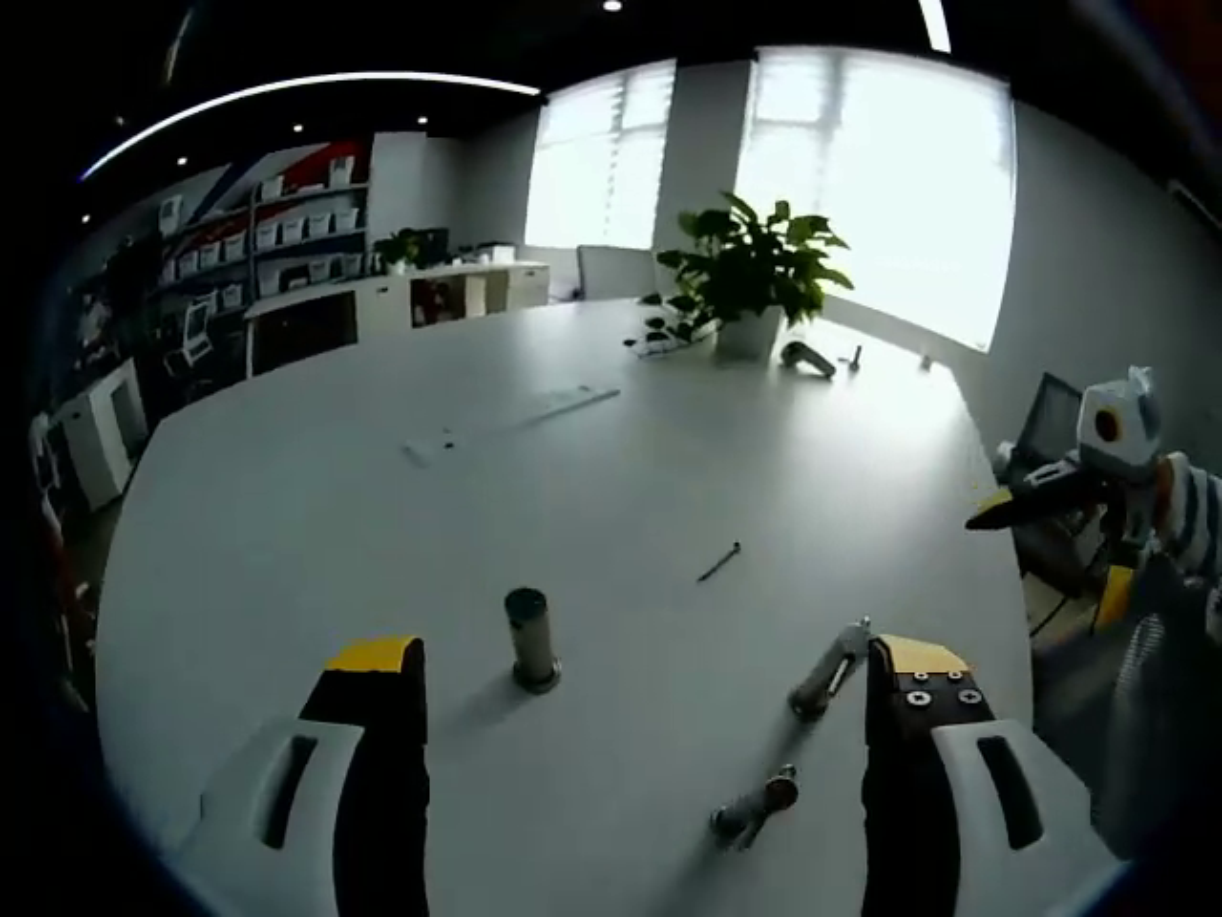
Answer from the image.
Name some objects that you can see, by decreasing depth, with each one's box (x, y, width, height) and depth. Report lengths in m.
- white storage bin: [342, 252, 23, 25], 3.378 m
- white storage bin: [334, 208, 25, 25], 3.045 m
- green potted plant: [374, 227, 46, 48], 2.304 m
- green potted plant: [642, 191, 211, 168], 0.725 m

